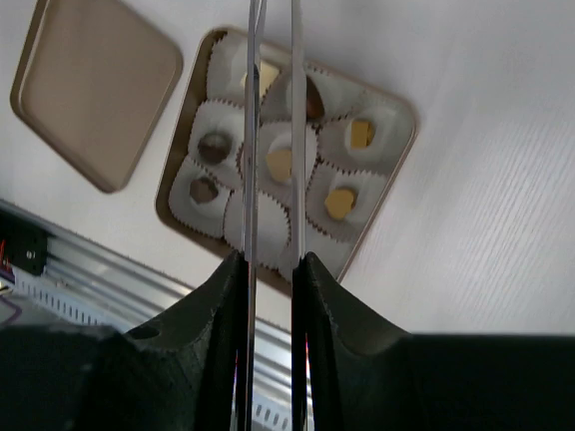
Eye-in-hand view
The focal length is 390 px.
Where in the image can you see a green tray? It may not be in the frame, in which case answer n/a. n/a
dist the gold box near <167, 185> to the surface at <539, 44> (cm)? It may not be in the frame, in which case answer n/a. 32.2 cm
i need the depth for the surface at <505, 221>
Report lengths in cm. 31.7 cm
